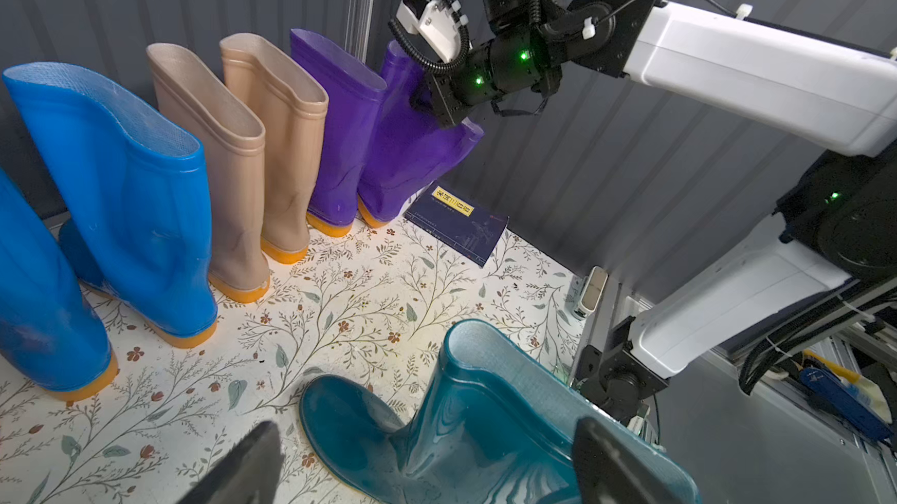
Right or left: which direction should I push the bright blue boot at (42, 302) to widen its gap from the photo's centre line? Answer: left
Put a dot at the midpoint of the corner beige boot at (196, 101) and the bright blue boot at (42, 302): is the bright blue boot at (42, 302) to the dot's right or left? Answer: left
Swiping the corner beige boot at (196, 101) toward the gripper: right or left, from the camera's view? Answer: right
